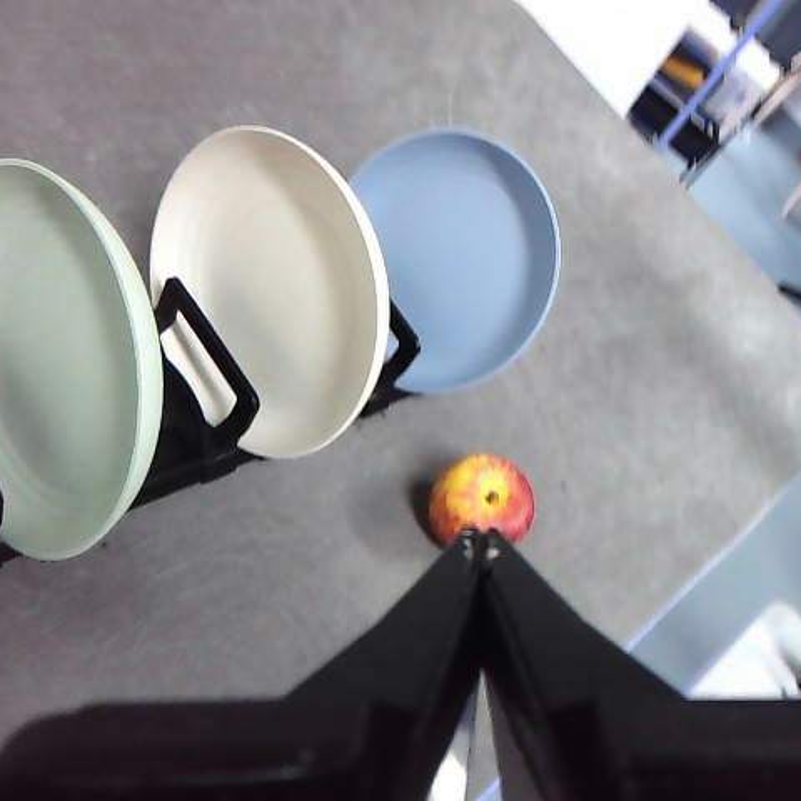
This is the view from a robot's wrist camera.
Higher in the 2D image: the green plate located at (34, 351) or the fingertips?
The green plate located at (34, 351)
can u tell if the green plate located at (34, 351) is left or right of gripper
Left
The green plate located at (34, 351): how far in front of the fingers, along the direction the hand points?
About 10.7 inches
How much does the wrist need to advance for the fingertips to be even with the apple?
About 13.4 inches
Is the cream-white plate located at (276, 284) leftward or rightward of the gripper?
Left
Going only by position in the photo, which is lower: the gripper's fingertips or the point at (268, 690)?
The point at (268, 690)
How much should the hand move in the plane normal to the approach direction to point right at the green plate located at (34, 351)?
9.3 inches left; 1.7 inches down
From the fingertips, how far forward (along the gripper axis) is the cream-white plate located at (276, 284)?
About 13.6 inches
